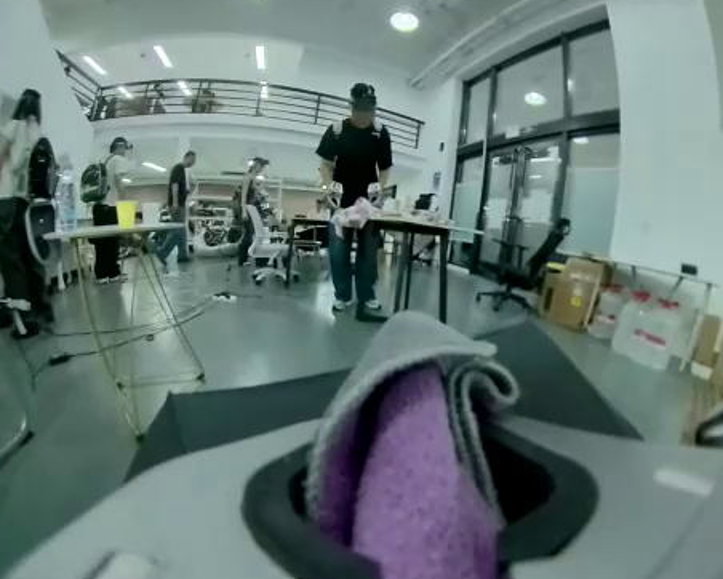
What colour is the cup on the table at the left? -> The cup is yellow.
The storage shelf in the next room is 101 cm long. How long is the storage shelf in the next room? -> The storage shelf is 101 cm long.
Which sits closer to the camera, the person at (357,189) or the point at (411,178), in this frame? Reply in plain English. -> It looks like the person at (357,189) is nearer.
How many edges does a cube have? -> A cube has 12 edges.
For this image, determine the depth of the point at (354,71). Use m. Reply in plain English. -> 4.69 m.
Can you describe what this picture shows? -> It shows a large indoor workspace with several people, tables and chairs, a balcony with a railing above, and a purple and grey piece of fabric close to the camera.
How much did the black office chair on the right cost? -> I can't tell the chair's price from the photo.
